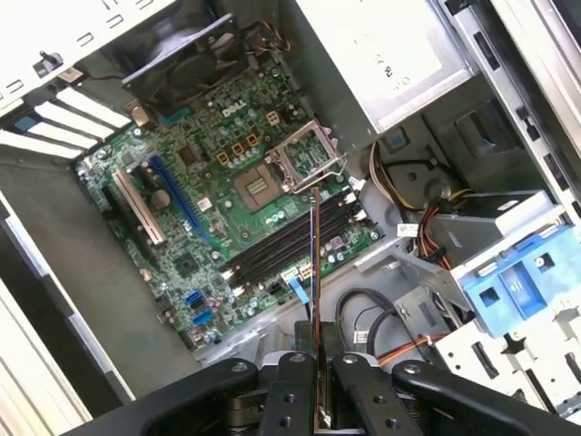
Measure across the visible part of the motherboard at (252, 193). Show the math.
Actual size ≈ 24.8 cm
Edge pixels: (133, 261), (336, 146)
Size in the image = sqrt((336 - 133)^2 + (261 - 146)^2) = 233 px
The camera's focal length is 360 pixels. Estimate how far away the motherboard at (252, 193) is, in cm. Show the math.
Depth = focal length * actual size / size in the image = 360 * 24.8 / 233 = 38.3 cm
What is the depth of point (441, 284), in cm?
28.1
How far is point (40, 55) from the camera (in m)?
0.22
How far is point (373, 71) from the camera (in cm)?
24.0
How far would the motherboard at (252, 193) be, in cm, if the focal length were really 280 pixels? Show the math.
Depth = focal length * actual size / size in the image = 280 * 24.8 / 233 = 29.8 cm
